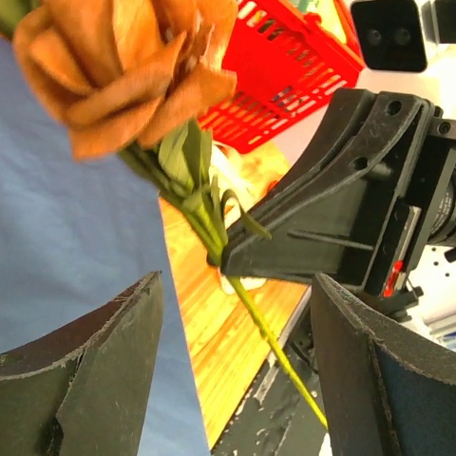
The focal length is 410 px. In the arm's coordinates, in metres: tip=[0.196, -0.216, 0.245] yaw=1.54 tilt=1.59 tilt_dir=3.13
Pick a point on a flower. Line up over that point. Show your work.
Flower: pixel (121, 57)
Spot straight below the gripper: (17, 423)
Offset right in the image ≈ -0.072 m (measured parallel to the ground, though from here the point appears right of the landing spot)
Offset up in the image ≈ -0.001 m
Image right, in the arm's axes = (cos(yaw), sin(yaw)) = (cos(1.54), sin(1.54)) = (0.031, 1.000)
Image up, in the arm's axes = (-sin(yaw), cos(yaw)) = (-1.000, 0.031)
Move = offset right · image right + offset up · image up = -0.072 · (0.031, 1.000) + (-0.001) · (-1.000, 0.031) = (-0.001, -0.072) m
Target = tip + move = (0.196, -0.216) + (-0.001, -0.072) = (0.195, -0.288) m
Length of the move = √((-0.001)² + (-0.072)²) = 0.072 m
Lined up to begin with (within 0.02 m)? 0.072 ≥ 0.02, so no
